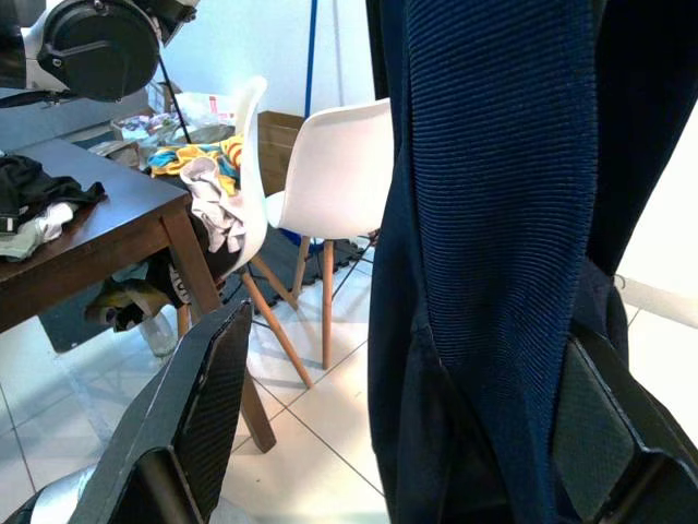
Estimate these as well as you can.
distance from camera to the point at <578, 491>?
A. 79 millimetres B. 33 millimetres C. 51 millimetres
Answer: A.
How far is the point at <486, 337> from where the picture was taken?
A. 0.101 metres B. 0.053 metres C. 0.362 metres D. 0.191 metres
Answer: A.
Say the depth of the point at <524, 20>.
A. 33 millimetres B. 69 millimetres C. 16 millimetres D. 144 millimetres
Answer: B.
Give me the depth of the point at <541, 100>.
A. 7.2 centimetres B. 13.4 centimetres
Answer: A.
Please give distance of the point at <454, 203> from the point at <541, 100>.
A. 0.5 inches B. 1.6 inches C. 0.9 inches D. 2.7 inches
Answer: C.
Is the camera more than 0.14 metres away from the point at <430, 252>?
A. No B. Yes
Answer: A.
